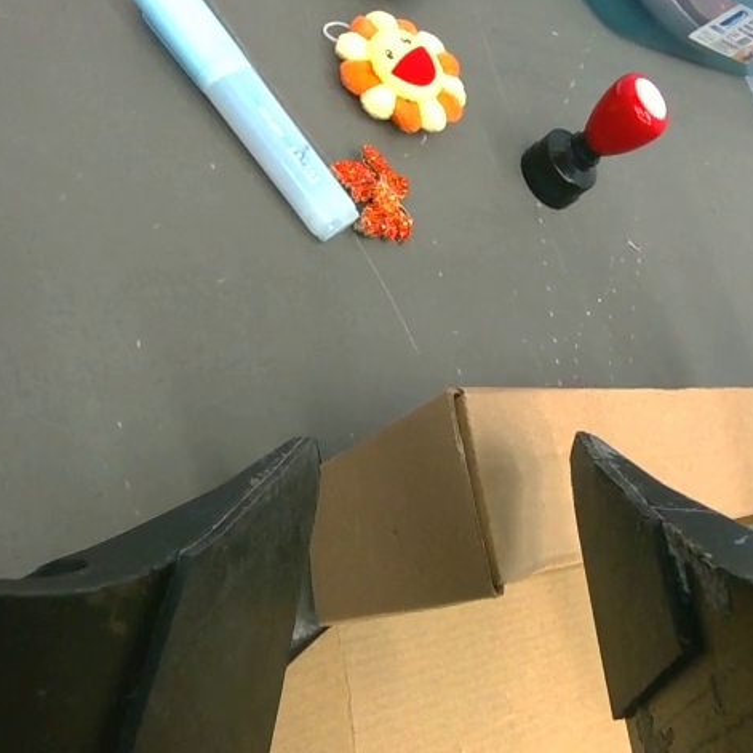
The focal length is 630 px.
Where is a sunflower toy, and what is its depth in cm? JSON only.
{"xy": [400, 69], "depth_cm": 29.6}
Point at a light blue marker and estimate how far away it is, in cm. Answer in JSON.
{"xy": [176, 10], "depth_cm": 23.4}
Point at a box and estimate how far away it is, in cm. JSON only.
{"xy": [450, 509], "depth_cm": 15.4}
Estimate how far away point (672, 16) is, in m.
0.498
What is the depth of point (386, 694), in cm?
21.2
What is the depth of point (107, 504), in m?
0.184
